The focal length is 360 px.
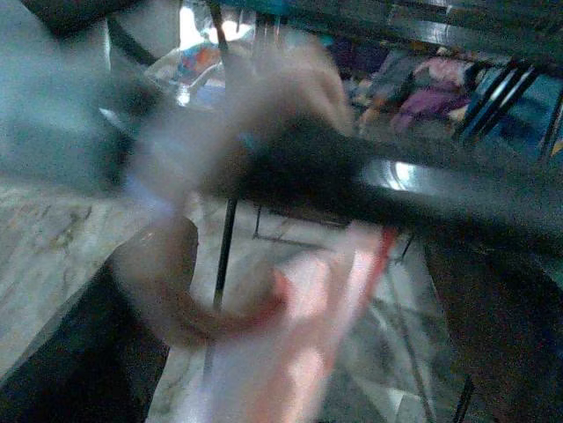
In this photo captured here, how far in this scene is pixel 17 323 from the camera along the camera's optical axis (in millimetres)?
865

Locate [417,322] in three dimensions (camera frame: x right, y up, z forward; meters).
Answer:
(0.388, -0.328, 1.016)

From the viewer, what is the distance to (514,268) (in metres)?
0.066

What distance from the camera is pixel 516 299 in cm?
6.2

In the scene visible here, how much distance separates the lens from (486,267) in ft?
0.228

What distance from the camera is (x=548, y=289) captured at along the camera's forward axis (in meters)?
0.060

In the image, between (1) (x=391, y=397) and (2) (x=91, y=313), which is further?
(1) (x=391, y=397)

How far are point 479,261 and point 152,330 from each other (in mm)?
66

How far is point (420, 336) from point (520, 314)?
3.407 feet

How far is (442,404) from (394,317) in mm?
240

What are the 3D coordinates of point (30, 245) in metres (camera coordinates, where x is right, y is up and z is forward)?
(-0.749, -0.115, 1.061)

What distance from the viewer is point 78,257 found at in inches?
41.34

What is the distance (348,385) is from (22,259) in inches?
37.63

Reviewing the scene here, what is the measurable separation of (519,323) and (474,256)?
1.7 cm

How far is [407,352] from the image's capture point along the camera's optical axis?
936mm

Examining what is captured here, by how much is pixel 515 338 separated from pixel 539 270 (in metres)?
0.014

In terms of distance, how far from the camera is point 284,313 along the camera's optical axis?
121mm

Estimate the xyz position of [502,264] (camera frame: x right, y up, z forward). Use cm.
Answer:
(4.2, -1.1, 6.8)

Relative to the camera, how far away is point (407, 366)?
905mm
